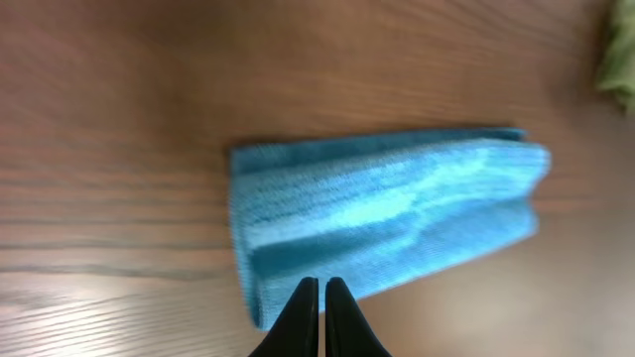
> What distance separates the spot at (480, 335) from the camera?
Around 13.5 in
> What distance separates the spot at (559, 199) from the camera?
Around 15.4 in
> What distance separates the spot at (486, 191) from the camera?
Around 11.8 in
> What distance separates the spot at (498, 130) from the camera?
Around 12.5 in
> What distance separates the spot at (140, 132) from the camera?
Around 7.3 in
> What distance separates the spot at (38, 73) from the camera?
Around 6.4 in
